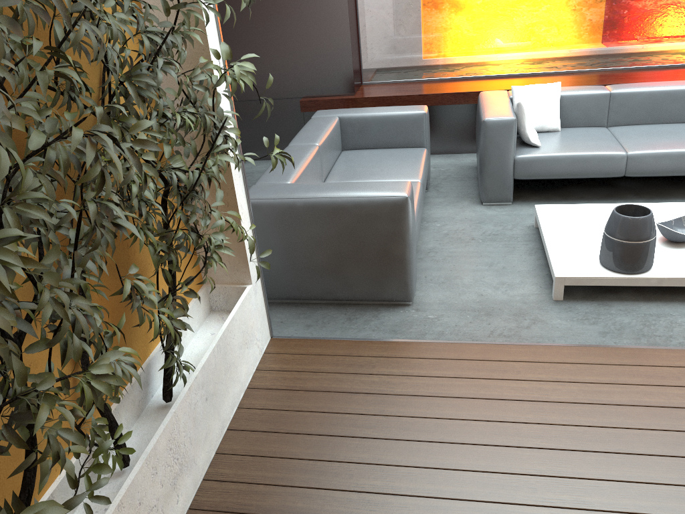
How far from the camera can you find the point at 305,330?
318 cm

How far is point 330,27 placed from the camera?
17.4 ft

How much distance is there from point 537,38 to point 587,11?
465mm

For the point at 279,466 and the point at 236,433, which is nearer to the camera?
the point at 279,466

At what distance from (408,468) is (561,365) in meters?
0.93

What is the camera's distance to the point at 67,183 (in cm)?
166

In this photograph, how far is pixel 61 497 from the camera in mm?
1840

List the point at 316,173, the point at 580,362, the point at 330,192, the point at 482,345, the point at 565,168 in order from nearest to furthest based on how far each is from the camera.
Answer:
the point at 580,362, the point at 482,345, the point at 330,192, the point at 316,173, the point at 565,168

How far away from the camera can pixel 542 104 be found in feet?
15.0

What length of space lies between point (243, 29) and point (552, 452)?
4590mm

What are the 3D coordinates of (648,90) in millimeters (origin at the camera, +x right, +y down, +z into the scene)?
(2336, -1269, 4527)

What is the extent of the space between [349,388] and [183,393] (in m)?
0.82

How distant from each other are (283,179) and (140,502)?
78.0 inches

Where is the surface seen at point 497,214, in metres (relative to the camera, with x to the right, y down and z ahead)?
(1.12, -0.31, 4.30)

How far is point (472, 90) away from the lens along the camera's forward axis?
17.4 feet

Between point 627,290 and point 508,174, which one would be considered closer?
point 627,290

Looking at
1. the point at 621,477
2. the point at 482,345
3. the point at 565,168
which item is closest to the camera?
the point at 621,477

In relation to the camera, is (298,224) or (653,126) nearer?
(298,224)

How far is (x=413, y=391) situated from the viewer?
2.64 meters

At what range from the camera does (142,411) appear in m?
2.30

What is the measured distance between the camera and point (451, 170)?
5222 millimetres

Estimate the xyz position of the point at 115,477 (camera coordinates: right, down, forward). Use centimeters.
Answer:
(-77, 75, 202)

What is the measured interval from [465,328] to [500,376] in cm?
42
